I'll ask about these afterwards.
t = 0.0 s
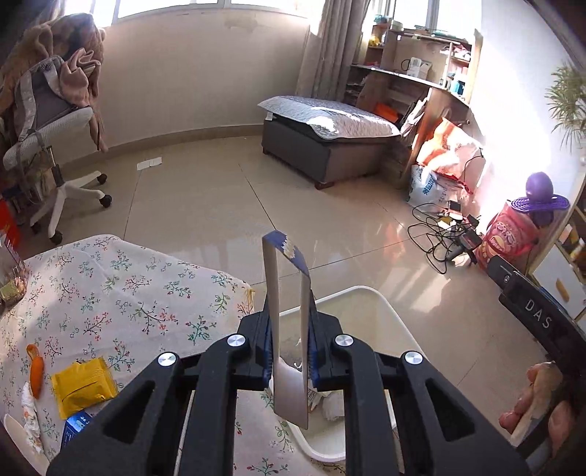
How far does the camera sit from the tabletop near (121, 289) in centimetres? 29.6 cm
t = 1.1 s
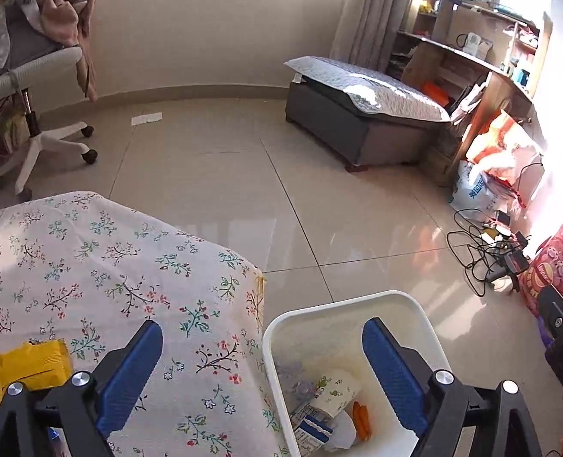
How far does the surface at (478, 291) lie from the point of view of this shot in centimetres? 71.6 cm
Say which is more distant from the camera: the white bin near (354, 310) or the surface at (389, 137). the surface at (389, 137)
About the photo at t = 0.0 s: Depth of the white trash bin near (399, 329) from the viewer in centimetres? 30.8 cm
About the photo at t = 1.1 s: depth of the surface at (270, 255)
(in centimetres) 68.1 cm
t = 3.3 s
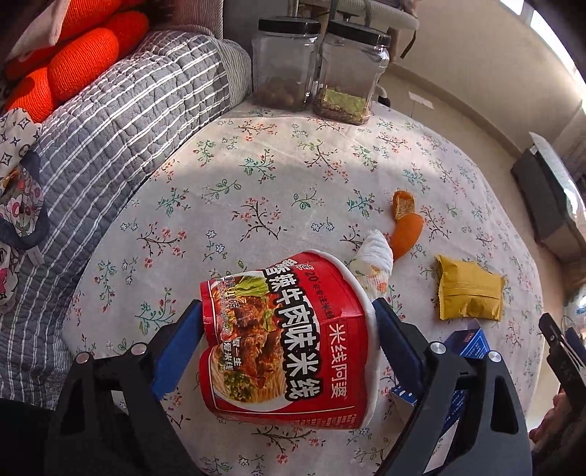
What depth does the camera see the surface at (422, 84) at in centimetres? 108.9 cm
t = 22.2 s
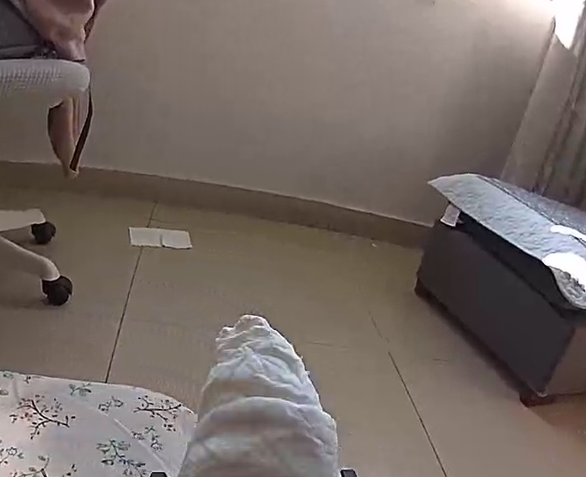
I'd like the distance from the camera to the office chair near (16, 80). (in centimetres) 79.9 cm
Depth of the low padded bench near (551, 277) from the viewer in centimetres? 107.0 cm
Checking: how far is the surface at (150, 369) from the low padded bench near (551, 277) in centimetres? 84.4 cm
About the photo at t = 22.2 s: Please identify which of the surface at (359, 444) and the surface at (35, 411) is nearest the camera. the surface at (35, 411)
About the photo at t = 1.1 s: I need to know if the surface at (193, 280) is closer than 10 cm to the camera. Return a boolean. false
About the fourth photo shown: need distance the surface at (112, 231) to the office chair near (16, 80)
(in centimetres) 70.7 cm
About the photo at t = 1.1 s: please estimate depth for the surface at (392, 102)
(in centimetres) 86.5 cm
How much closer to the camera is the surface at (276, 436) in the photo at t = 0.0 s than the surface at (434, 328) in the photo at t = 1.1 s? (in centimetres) 42.0 cm
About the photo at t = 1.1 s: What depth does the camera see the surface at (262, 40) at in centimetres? 133.6 cm
